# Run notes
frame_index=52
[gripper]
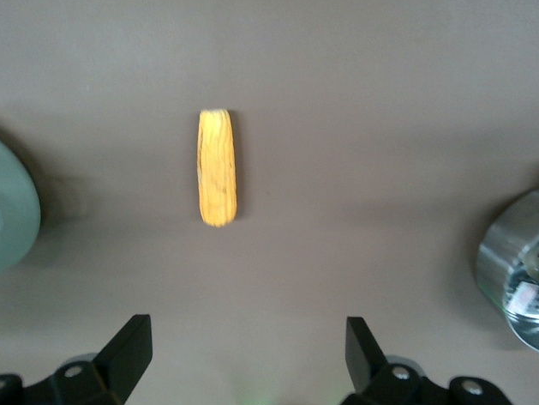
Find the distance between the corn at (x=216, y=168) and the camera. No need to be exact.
44 centimetres.
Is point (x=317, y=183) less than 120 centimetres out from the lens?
Yes.
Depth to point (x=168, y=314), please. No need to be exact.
58 centimetres.
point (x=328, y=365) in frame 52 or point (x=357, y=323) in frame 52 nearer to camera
Point (x=357, y=323) in frame 52.
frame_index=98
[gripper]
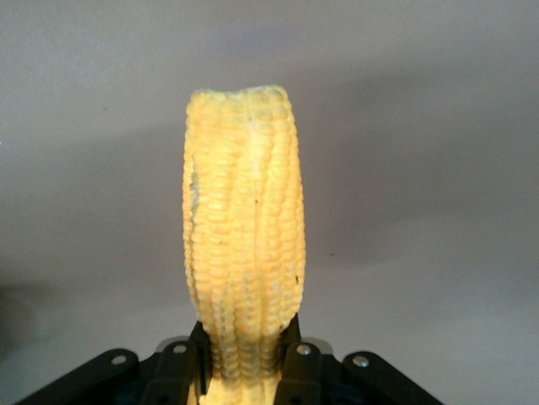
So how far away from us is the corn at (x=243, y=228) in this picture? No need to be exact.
12 centimetres.
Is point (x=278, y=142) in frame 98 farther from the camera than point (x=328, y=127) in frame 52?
No.
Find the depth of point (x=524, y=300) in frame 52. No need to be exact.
50 centimetres.
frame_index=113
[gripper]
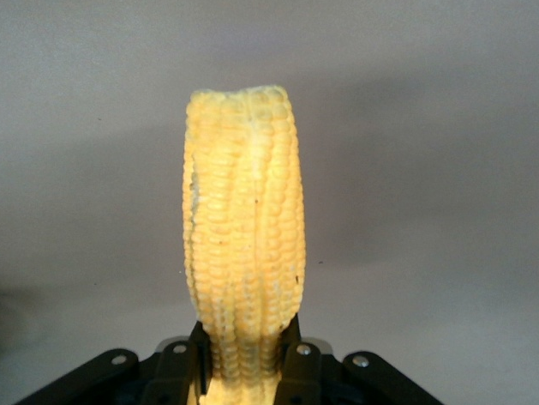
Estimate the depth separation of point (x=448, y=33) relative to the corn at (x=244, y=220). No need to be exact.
13 centimetres.
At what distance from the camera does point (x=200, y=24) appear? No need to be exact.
24 centimetres.
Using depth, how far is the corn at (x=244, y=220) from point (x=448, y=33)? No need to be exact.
23 centimetres.
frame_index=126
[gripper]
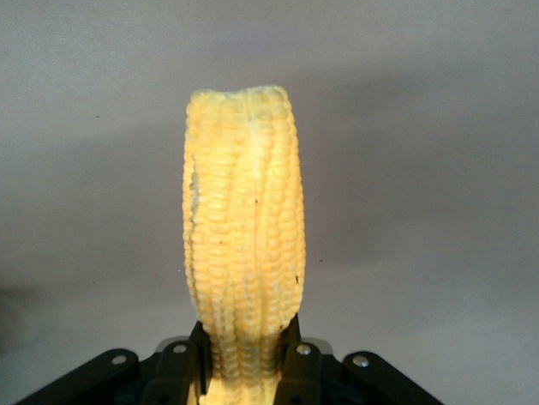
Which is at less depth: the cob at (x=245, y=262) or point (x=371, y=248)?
The cob at (x=245, y=262).
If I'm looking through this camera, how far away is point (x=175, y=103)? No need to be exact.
25 centimetres.
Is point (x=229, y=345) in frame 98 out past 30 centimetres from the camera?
No.
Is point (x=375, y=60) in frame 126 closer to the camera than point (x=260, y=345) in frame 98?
No.
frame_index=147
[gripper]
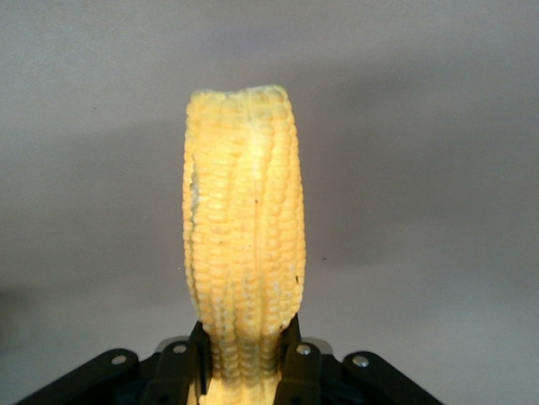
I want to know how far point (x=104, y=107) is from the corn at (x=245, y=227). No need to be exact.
18 centimetres.
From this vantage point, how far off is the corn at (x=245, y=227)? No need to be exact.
12 centimetres.
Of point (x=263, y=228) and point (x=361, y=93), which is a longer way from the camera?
Point (x=361, y=93).
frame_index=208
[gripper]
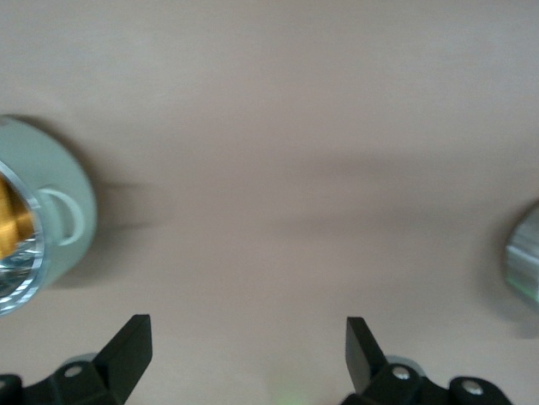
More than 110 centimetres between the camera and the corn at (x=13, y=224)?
No.
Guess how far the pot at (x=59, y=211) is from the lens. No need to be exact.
40 centimetres.
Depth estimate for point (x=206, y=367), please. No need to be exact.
61 centimetres.
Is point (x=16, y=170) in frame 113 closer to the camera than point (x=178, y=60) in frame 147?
No.
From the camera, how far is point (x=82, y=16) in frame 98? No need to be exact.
23 centimetres.
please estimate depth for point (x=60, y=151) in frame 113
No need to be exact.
26 centimetres.
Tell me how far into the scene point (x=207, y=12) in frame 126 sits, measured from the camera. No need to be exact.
23 centimetres.
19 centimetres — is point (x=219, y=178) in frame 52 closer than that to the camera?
No.
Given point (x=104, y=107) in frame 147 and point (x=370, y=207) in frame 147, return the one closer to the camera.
Point (x=104, y=107) in frame 147.
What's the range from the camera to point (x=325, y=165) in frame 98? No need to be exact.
28 centimetres.
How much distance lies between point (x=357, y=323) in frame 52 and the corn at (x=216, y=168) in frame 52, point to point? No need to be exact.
33 centimetres.
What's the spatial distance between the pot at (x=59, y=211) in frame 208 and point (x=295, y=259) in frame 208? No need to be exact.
34 centimetres.
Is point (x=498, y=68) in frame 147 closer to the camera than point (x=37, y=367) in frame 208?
Yes.
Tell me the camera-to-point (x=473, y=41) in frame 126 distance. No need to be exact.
25 centimetres.
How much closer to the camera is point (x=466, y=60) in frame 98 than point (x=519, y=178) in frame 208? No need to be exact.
26 centimetres.
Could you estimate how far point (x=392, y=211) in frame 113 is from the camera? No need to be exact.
30 centimetres.
